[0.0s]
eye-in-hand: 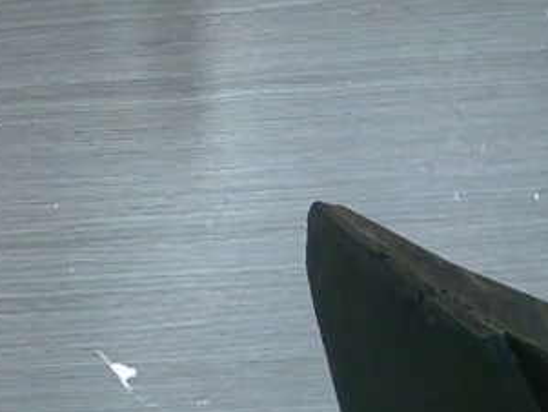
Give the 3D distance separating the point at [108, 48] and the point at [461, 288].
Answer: roughly 249 mm
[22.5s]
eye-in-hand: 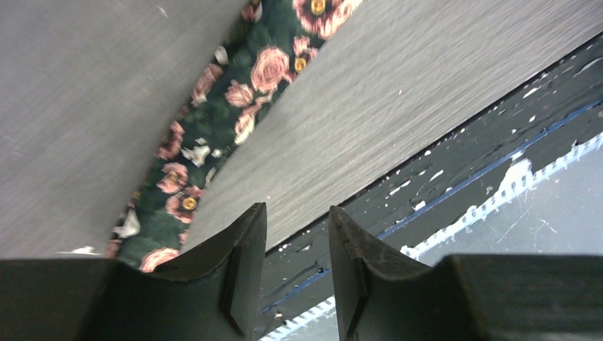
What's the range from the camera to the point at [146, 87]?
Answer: roughly 156 mm
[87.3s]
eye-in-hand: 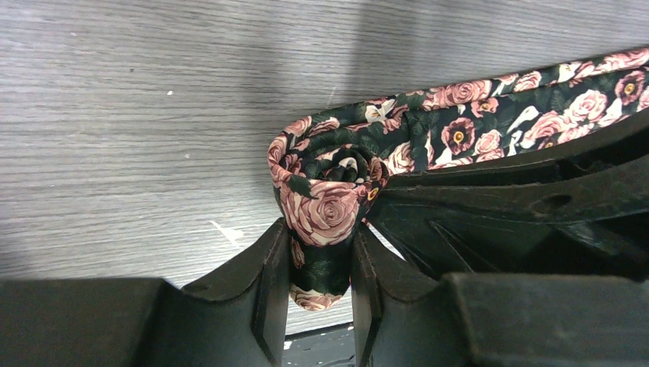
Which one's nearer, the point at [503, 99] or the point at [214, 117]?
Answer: the point at [214, 117]
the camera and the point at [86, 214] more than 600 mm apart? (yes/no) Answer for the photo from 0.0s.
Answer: no
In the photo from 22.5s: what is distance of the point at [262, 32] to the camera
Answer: roughly 153 mm
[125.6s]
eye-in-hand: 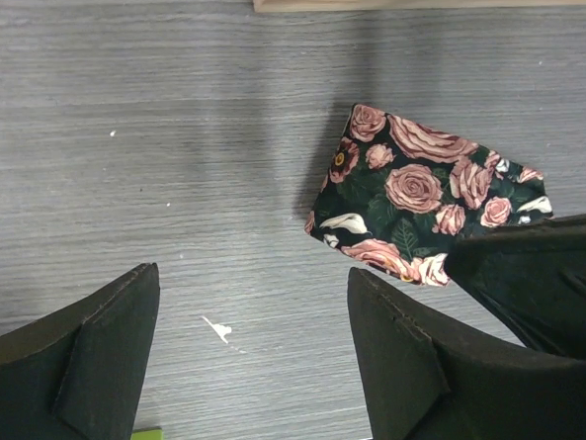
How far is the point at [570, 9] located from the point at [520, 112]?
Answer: roughly 59 mm
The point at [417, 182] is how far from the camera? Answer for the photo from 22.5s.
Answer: roughly 258 mm
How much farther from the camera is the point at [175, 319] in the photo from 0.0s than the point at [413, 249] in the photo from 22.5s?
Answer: 47 mm
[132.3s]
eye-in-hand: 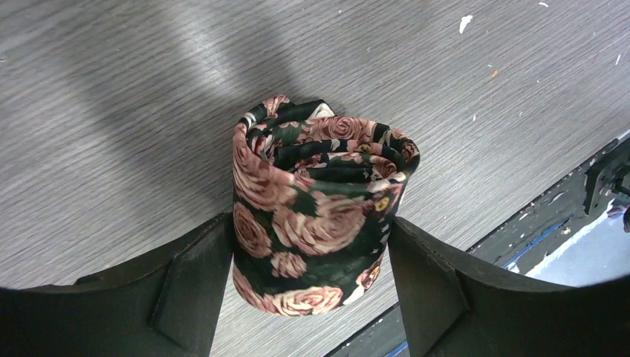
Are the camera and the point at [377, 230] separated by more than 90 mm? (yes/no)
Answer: yes
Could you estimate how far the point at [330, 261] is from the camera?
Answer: roughly 116 mm
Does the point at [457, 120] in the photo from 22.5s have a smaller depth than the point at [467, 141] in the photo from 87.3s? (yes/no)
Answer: no
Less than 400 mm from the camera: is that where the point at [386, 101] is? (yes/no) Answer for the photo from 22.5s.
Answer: yes
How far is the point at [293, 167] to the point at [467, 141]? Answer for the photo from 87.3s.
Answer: roughly 110 mm
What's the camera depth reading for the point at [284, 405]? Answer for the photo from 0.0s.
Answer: roughly 379 mm
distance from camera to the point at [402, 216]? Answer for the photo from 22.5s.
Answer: roughly 279 mm
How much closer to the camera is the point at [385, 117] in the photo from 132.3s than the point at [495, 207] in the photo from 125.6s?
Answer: 83 mm
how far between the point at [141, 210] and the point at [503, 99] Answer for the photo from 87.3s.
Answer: roughly 207 mm
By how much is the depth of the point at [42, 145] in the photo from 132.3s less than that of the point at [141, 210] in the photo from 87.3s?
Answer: 49 mm
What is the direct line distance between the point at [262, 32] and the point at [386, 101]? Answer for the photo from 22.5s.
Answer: roughly 93 mm
